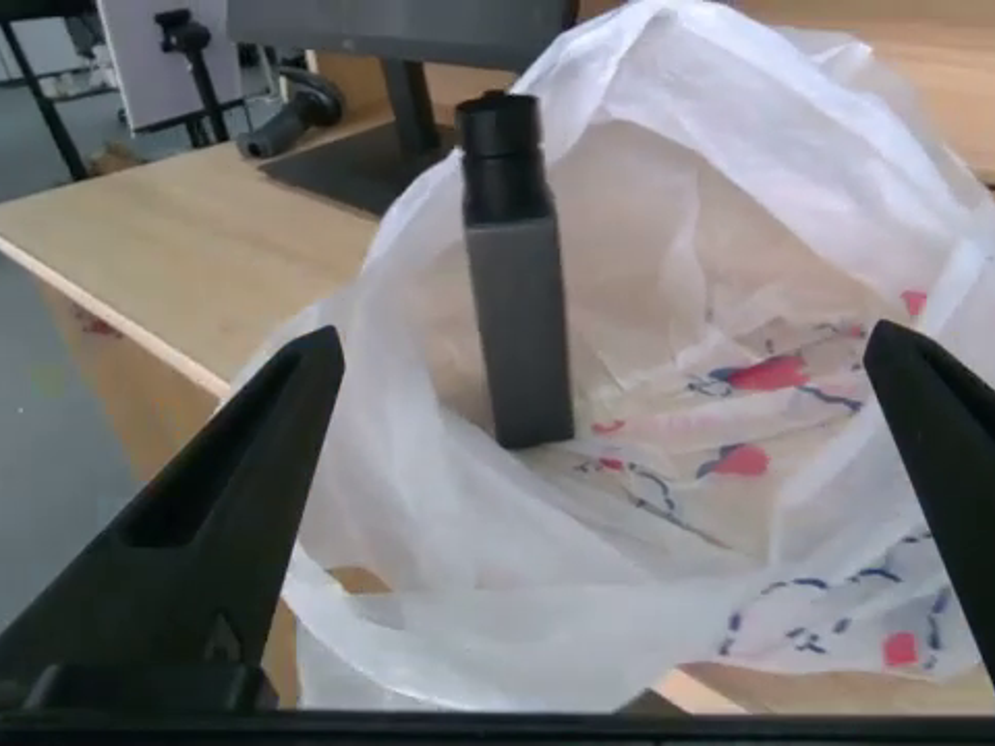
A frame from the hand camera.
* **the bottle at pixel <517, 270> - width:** 34 millimetres
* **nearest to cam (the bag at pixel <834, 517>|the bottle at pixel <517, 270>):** The bag
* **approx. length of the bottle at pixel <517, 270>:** 143 millimetres
